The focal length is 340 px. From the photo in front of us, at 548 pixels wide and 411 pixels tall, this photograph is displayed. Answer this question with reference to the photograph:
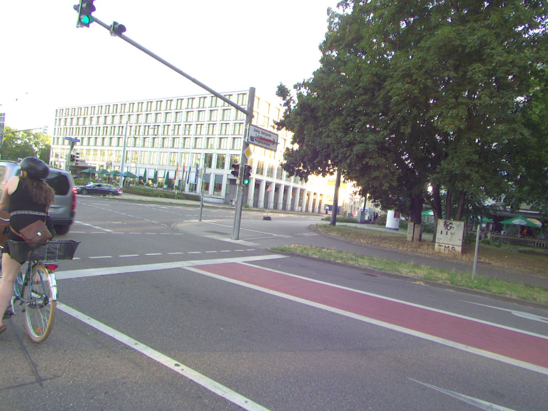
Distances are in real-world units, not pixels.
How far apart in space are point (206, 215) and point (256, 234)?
1055 centimetres

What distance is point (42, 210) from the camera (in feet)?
11.4

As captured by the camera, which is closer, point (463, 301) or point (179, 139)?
point (463, 301)

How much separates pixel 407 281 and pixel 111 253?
7.98m

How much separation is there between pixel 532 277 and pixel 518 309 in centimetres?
608

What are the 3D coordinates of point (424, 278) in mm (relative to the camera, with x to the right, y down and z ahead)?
(4431, 2057, 9609)

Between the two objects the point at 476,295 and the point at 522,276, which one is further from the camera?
the point at 522,276

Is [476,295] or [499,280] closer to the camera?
[476,295]

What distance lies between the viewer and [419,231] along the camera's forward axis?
18691mm

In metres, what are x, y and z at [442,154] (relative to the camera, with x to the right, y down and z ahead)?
(7.70, -2.24, 15.06)

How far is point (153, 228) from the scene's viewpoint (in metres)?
15.7

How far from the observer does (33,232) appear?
330cm

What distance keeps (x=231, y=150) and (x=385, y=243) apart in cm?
5696

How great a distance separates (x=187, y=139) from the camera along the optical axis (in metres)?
79.3

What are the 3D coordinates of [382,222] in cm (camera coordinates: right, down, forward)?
(1363, 209, 4154)

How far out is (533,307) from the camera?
7.89 meters

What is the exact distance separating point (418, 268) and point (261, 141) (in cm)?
809

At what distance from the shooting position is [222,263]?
8.79 metres

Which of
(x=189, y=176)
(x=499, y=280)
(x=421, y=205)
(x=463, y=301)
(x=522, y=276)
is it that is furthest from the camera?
(x=189, y=176)

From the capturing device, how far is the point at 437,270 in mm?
11470

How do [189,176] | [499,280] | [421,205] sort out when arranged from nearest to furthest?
[499,280], [421,205], [189,176]

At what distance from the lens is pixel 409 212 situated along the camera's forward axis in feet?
72.9

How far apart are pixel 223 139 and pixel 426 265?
6429 centimetres
